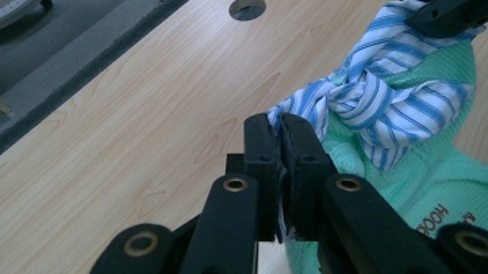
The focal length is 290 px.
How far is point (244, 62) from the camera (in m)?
0.34
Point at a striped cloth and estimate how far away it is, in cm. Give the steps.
Location: (395, 118)
Edges: (353, 49), (432, 136)
Apparent span = sqrt((432 - 353)^2 + (136 - 49)^2) = 118 px
Physical span: about 4.7 cm
Distance from the camera = focal length * physical span / apparent span = 290 * 4.7 / 118 = 11.6 cm
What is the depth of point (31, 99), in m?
1.16
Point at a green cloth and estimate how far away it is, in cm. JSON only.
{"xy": [441, 188], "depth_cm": 20.6}
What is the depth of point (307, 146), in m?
0.08
